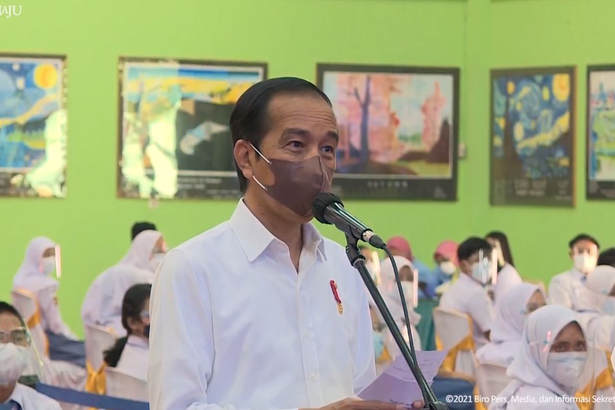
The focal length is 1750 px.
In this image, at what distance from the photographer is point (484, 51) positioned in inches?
644

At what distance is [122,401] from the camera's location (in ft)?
25.5

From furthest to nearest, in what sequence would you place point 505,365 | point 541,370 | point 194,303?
point 505,365 > point 541,370 > point 194,303

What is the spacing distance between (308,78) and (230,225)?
12.5 meters

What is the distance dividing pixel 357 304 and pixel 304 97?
1.49 ft

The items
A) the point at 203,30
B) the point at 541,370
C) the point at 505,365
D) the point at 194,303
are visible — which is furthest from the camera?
the point at 203,30

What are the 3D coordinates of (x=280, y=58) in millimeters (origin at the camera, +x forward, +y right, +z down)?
(15825, -241, -1323)

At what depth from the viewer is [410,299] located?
12377 mm

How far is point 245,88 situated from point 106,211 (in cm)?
161

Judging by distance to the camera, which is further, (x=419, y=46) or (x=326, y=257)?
(x=419, y=46)

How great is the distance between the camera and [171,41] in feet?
50.4

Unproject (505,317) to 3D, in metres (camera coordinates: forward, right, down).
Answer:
(10.89, 1.23, 0.70)

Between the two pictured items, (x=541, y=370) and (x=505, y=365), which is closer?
(x=541, y=370)

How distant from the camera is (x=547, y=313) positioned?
7985 millimetres

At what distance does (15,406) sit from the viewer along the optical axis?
7.05 m

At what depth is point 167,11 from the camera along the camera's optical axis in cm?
1536

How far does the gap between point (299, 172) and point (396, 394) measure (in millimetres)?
533

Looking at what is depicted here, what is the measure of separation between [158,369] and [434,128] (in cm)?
1330

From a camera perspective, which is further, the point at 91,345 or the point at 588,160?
the point at 588,160

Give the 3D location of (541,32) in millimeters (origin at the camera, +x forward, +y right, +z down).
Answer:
(15996, 2133, -1576)

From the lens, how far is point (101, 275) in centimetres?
1242

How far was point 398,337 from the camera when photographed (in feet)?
8.81

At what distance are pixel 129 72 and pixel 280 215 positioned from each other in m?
12.1
